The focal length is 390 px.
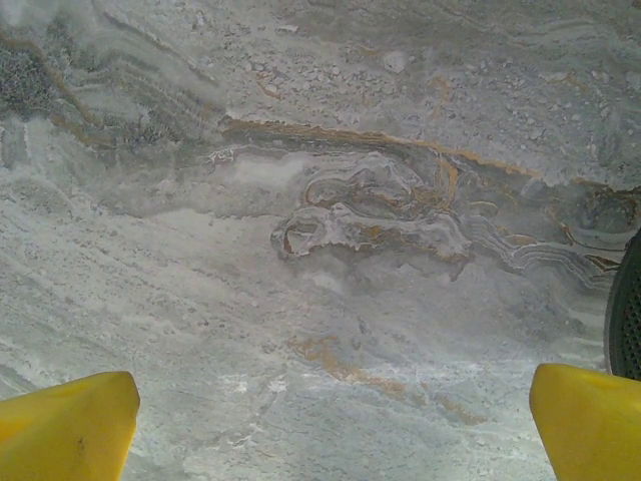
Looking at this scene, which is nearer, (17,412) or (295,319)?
(17,412)

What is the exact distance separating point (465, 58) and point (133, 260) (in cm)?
19.6

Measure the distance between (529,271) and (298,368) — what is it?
0.452ft

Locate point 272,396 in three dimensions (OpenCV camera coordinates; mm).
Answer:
(-29, 86, 218)

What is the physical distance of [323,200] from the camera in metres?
0.202

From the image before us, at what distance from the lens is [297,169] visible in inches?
7.80

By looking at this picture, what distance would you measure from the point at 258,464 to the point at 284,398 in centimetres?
4.4

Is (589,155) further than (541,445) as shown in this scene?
No

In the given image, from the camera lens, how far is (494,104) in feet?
0.653

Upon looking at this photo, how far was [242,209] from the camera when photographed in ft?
0.655

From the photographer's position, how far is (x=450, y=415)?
22.8 cm

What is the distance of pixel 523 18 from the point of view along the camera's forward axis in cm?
19.3

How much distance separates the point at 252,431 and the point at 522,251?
180 millimetres

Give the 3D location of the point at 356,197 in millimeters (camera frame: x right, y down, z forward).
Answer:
(16, -22, 203)

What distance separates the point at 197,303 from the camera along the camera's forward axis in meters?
0.206

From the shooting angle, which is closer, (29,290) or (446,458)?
(29,290)

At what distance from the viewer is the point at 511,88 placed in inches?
7.80

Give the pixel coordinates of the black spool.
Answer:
[629, 311]
